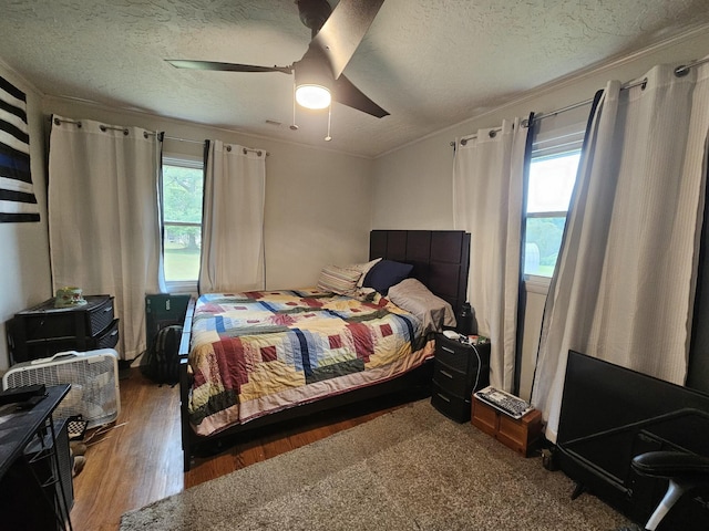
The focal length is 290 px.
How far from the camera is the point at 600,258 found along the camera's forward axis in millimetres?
1769

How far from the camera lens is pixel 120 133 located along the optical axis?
268 centimetres

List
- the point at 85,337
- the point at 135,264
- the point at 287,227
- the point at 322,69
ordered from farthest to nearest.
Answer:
1. the point at 287,227
2. the point at 135,264
3. the point at 85,337
4. the point at 322,69

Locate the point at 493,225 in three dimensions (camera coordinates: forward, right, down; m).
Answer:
(2.38, 1.14, -0.33)

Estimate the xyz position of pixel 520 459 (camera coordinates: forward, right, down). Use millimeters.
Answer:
(1830, 1040, 1221)

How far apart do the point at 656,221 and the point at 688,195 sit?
161mm

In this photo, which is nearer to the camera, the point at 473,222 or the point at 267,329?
the point at 267,329

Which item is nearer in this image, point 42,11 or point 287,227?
point 42,11

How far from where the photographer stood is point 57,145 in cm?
246

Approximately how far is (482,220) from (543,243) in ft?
1.64

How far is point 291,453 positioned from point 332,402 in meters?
0.40

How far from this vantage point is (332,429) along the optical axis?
2.09 meters

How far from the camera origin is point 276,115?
2.75 m

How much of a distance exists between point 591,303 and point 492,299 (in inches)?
25.2

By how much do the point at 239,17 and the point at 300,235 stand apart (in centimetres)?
240

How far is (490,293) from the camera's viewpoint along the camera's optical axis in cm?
238

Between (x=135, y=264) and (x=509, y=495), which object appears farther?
(x=135, y=264)

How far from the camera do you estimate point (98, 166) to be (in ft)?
8.60

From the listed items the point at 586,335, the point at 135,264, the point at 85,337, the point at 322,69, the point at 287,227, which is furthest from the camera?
the point at 287,227

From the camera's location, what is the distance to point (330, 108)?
2.54m

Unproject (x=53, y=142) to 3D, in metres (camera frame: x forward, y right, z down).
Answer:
(2.43, -2.51, -1.03)

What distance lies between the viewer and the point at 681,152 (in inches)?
57.2

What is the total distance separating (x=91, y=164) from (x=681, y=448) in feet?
14.2
